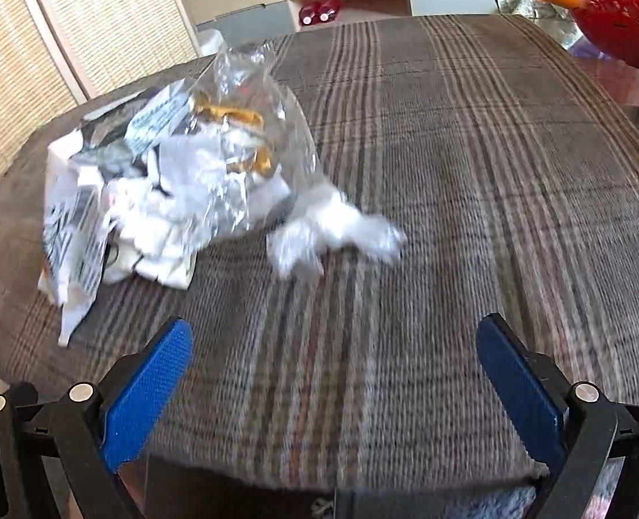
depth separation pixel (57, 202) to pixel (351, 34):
25cm
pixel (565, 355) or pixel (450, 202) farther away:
pixel (450, 202)
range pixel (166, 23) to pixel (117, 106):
97cm
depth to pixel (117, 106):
20cm
